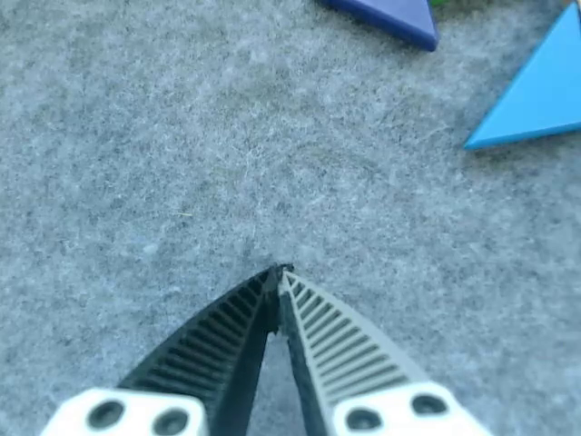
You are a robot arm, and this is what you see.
Give me the range from the camera to the point at 515,150.
a. 12 centimetres b. 24 centimetres
Answer: a
How far off is the point at 404,83 from whoever took this picture?
a. 20 centimetres b. 9 centimetres c. 13 centimetres d. 6 centimetres
Answer: c
Check whether the distance from the camera to the point at 19,95 is below 7.3 centimetres.
a. No b. Yes
Answer: a
